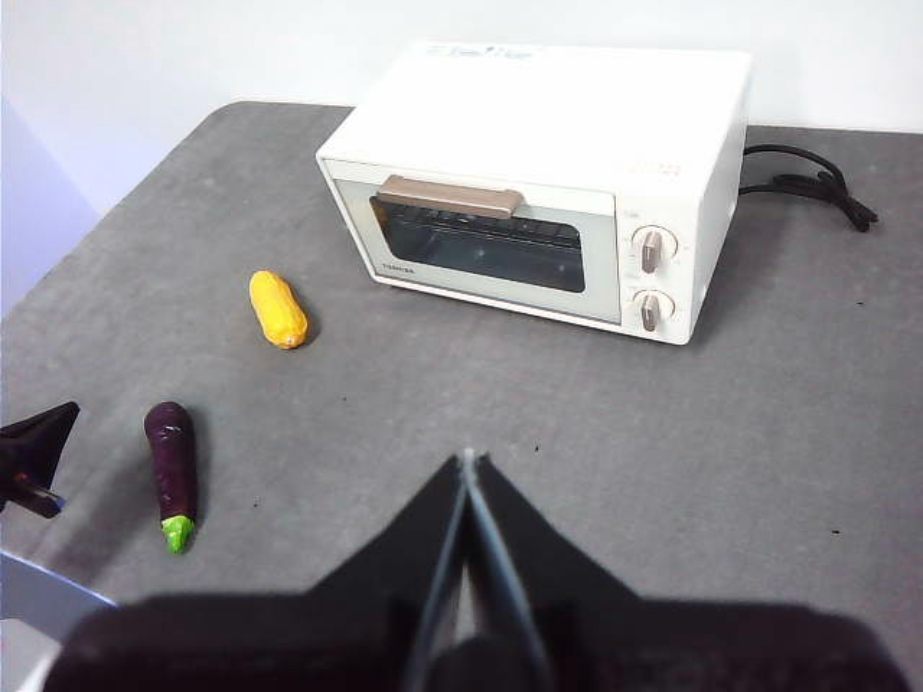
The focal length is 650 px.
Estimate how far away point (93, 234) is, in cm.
97.3
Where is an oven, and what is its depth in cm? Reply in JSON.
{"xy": [542, 180], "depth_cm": 53.3}
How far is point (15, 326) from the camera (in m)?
0.868
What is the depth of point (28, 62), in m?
1.298
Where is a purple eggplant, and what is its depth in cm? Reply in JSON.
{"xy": [172, 450], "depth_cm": 64.4}
